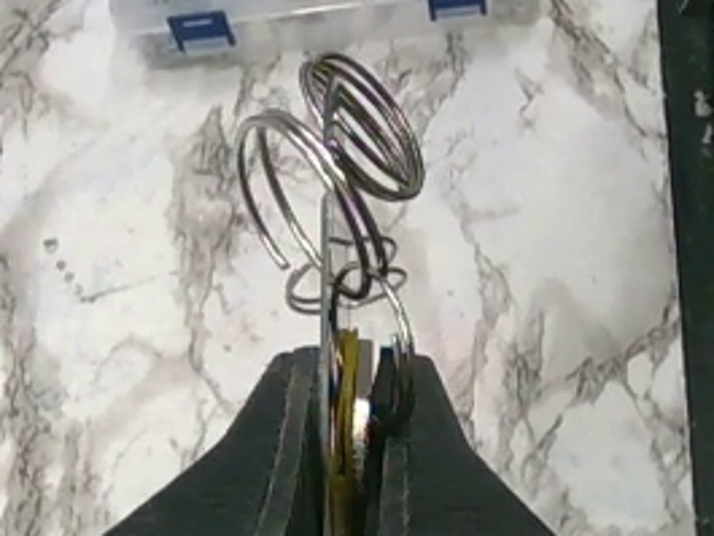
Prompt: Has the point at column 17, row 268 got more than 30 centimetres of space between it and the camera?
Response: Yes.

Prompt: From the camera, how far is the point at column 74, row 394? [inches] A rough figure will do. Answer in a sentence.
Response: The camera sees the point at column 74, row 394 at a depth of 17 inches.

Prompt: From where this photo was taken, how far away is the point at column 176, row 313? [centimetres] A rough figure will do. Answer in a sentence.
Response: Measured from the camera, the point at column 176, row 313 is 45 centimetres away.

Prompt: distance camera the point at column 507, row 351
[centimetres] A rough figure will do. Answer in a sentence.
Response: The camera sees the point at column 507, row 351 at a depth of 42 centimetres.

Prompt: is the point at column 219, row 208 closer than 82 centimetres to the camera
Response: Yes.

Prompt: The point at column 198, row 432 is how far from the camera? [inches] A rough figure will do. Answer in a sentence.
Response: From the lens, the point at column 198, row 432 is about 17 inches away.

